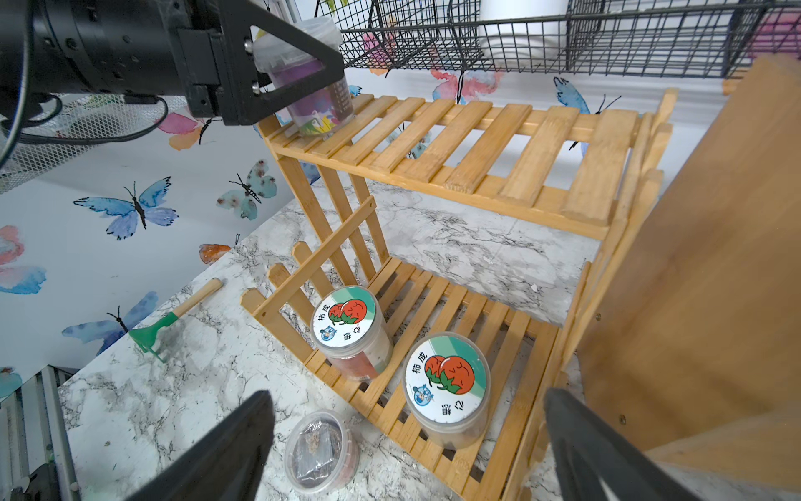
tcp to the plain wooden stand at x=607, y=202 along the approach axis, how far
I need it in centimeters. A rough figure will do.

7 cm.

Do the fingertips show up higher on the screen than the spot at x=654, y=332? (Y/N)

N.

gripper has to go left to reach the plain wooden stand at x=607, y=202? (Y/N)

N

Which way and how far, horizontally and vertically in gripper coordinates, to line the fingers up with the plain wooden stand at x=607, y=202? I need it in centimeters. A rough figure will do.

10 cm right / 5 cm up.

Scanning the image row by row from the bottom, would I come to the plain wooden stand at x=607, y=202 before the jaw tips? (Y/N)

N.

